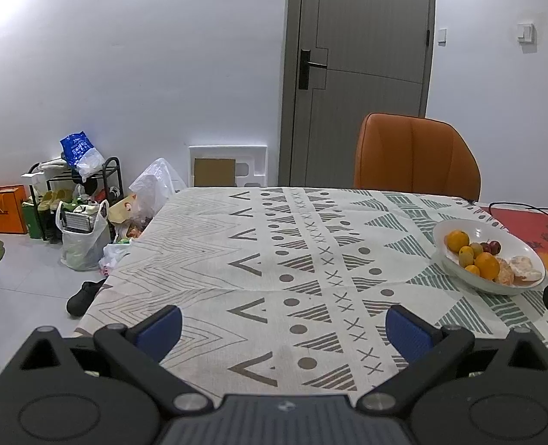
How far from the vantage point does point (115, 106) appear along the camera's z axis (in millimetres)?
1690

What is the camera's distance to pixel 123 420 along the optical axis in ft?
0.160

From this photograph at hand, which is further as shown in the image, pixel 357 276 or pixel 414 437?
pixel 357 276

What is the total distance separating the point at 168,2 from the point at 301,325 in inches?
73.72

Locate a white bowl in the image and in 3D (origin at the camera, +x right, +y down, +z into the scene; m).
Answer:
(448, 229), at (0.295, 0.010, 0.488)

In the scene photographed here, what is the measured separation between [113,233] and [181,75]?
98.8 cm

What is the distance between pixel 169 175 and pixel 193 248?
1.360 m

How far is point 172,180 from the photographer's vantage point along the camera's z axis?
5.599 feet

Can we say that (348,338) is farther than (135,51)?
No

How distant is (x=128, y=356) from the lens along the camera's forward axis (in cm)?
7.4

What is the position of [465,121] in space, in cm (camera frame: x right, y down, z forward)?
(96.6, -52.4, 136.9)

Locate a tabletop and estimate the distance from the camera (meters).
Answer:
(219, 272), 0.410 meters

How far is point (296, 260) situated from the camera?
0.437m

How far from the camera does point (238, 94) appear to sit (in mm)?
1714

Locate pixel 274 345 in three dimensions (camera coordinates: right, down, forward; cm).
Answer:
(0.0, 12.3, 30.6)

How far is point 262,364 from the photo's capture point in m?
0.282

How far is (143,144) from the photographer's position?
5.916ft

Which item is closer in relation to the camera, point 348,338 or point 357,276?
point 348,338

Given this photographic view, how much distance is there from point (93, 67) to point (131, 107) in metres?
0.387
